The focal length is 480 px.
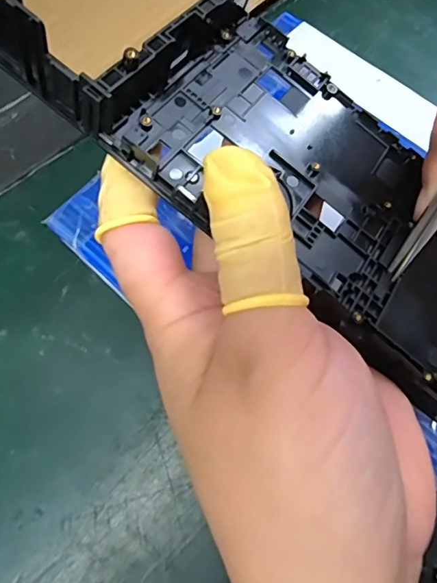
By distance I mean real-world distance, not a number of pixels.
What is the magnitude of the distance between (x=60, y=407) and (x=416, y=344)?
0.148 metres

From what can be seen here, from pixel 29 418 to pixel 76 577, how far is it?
0.059m

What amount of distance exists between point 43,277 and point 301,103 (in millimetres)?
147

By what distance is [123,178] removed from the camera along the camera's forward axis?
141 mm

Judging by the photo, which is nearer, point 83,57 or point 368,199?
point 368,199

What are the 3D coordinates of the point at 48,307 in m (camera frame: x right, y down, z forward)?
(-0.075, 0.003, 0.232)

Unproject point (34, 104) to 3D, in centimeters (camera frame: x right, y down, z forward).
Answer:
(-10.0, -10.6, 25.6)

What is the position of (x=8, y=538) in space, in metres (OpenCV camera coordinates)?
(-0.075, 0.086, 0.212)

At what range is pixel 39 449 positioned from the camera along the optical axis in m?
0.219

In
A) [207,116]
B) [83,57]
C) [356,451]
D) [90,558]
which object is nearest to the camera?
[356,451]

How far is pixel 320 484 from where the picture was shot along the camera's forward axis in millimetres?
100

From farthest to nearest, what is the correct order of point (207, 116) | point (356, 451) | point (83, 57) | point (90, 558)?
point (83, 57), point (90, 558), point (207, 116), point (356, 451)

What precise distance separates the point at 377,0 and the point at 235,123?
0.215 meters

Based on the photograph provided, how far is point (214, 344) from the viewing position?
0.118 metres

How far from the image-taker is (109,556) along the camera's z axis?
0.209 m

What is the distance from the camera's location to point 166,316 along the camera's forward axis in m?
0.128

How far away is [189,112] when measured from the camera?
0.143 m

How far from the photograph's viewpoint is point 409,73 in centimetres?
26.1

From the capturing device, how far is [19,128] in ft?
0.833

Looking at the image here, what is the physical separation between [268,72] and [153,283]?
0.084 m

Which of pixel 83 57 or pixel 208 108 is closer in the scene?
pixel 208 108

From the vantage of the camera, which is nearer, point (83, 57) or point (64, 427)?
point (64, 427)

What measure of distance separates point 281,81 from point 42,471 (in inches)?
7.02
